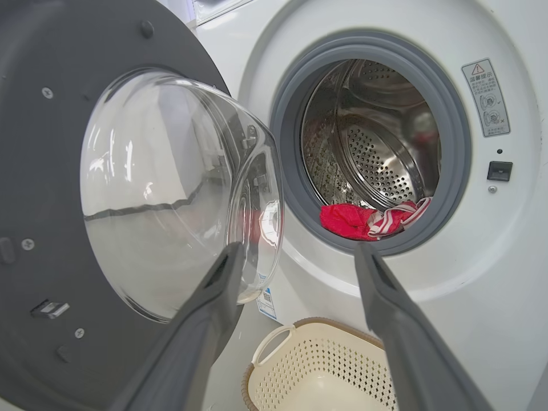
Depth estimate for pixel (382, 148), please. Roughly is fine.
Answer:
0.79 m
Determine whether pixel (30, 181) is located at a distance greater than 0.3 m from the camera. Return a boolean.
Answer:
False
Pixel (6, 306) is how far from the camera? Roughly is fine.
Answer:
0.17 m
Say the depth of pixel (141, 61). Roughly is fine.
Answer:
0.30 m
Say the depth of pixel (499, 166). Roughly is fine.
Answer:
0.31 m
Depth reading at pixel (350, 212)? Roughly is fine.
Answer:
0.54 m
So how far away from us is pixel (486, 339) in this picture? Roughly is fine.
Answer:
0.36 m
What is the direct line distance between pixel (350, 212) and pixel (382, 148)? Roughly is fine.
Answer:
0.35 m
